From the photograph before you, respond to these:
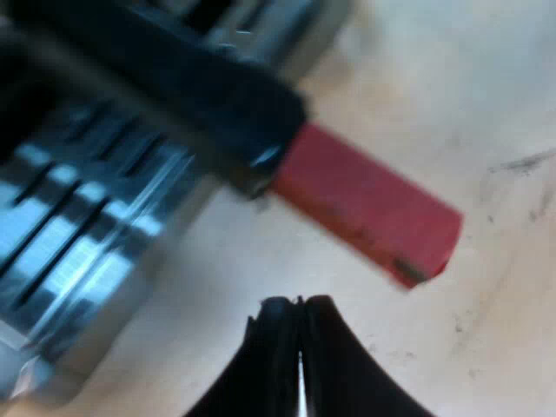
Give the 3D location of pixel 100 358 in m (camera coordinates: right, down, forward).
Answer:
(-0.096, 0.071, 0.275)

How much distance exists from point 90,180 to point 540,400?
0.284m

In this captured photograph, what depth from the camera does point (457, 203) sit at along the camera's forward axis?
0.345 m

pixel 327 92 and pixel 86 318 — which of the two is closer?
pixel 86 318

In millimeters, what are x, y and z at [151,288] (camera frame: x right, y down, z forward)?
(-75, 38, 297)

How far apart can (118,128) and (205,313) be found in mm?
111

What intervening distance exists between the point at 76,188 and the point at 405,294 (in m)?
0.195

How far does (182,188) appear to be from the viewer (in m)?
0.264

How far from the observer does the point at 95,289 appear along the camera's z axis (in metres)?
0.244

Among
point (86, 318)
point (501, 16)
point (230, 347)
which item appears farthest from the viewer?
point (501, 16)

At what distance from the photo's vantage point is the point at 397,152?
348 mm

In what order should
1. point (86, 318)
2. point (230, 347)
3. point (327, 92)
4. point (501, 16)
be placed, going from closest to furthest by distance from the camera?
point (86, 318), point (230, 347), point (327, 92), point (501, 16)

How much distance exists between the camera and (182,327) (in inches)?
11.60

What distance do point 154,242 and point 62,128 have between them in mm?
71

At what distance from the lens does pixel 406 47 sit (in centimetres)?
37.3

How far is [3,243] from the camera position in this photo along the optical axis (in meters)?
0.239

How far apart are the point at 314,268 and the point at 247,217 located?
5.1cm

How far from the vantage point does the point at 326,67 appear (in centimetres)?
35.7

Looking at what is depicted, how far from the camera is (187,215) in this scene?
0.924 feet

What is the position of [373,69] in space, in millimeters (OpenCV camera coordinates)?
(60, -105, 363)

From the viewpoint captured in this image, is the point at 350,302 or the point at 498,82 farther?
the point at 498,82

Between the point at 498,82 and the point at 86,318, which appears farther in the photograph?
the point at 498,82

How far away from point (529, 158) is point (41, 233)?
12.15 inches
